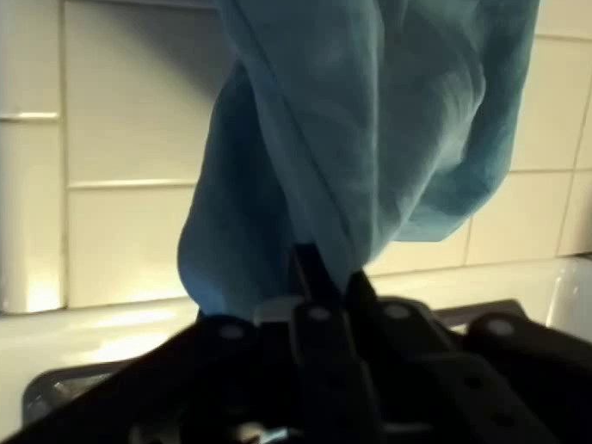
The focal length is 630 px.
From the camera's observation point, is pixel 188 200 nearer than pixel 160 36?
No

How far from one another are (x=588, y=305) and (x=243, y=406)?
1.961ft

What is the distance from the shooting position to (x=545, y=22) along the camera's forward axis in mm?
536

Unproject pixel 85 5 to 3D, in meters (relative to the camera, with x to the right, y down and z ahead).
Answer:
(-0.121, -0.125, 0.349)

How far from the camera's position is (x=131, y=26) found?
366mm

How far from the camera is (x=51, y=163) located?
36.6cm

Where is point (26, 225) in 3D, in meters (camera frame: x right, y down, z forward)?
(-0.166, 0.002, 0.370)

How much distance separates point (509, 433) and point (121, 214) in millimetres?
339

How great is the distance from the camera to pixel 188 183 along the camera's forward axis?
41.5 centimetres

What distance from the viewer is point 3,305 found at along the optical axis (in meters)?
0.38

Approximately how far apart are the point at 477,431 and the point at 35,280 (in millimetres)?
349

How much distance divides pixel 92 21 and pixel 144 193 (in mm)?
111

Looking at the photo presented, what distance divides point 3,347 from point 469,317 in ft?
1.30

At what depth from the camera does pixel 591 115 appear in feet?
1.96

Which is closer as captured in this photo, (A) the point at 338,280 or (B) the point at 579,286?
(A) the point at 338,280

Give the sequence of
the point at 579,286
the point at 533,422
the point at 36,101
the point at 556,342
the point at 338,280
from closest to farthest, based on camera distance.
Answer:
the point at 533,422 → the point at 556,342 → the point at 338,280 → the point at 36,101 → the point at 579,286

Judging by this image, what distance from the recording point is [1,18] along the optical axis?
0.33 m

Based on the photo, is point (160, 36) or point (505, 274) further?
point (505, 274)

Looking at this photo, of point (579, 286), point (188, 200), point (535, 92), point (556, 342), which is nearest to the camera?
point (556, 342)

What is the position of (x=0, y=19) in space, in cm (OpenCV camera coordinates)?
(-16.3, -11.2, 32.9)

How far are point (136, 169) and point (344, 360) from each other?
0.31 m

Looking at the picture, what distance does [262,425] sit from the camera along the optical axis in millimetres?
126

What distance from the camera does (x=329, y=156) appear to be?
16.2 centimetres
